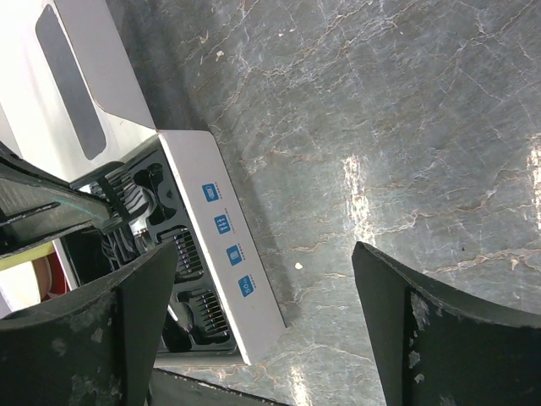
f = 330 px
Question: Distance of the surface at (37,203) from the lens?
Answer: Approx. 24.1 centimeters

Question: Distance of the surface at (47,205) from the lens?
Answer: Approx. 24.3 centimeters

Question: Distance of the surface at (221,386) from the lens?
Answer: Approx. 39.2 centimeters

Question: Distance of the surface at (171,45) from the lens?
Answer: Approx. 32.7 centimeters

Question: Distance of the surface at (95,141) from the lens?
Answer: Approx. 32.6 centimeters

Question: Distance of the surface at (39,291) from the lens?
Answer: Approx. 54.9 centimeters

